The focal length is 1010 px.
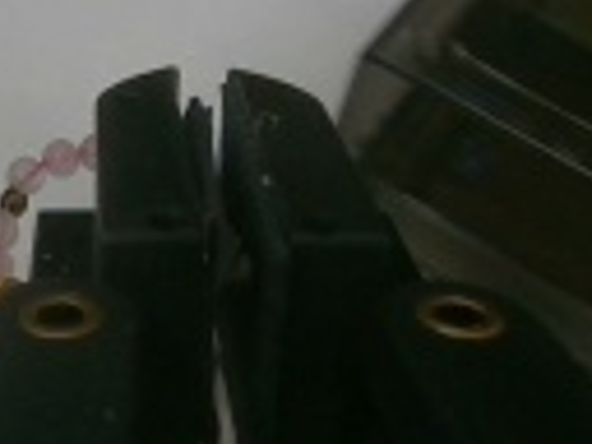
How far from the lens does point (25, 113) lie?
0.889 ft

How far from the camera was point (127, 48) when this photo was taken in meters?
0.289

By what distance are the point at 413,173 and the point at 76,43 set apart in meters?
0.149

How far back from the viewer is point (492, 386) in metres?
0.069

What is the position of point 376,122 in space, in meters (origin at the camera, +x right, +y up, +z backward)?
(0.012, 0.017, -0.169)

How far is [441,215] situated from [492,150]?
0.013 meters

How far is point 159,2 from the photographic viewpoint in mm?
299

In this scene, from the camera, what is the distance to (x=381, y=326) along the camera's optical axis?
2.92 inches

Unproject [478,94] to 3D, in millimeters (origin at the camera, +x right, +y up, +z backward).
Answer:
(27, 20, -163)

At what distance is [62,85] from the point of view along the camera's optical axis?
27.8 centimetres

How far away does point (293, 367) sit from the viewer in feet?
0.263

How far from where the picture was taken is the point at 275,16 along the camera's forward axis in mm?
303

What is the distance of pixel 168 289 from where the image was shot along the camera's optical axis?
80 millimetres

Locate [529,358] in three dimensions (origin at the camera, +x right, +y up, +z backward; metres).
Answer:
(0.015, -0.009, -0.073)
